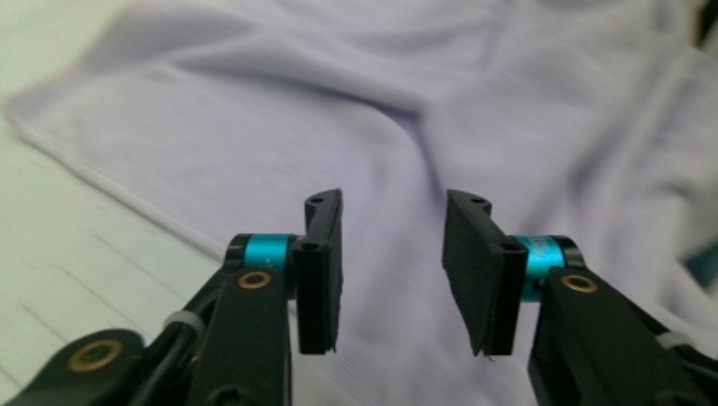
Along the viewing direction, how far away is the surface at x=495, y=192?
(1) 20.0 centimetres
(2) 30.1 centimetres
(1) 20.0 centimetres
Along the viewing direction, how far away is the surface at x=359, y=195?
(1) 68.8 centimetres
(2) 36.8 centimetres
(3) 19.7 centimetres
(3) 19.7 centimetres
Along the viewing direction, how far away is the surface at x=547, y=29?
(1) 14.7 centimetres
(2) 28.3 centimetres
(2) 28.3 centimetres
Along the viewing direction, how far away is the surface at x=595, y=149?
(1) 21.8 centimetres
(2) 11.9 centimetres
(1) 21.8 centimetres
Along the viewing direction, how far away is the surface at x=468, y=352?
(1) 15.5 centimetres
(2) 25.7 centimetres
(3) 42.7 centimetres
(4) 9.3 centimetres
(1) 15.5 centimetres
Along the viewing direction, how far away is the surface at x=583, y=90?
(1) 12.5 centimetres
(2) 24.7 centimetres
(2) 24.7 centimetres
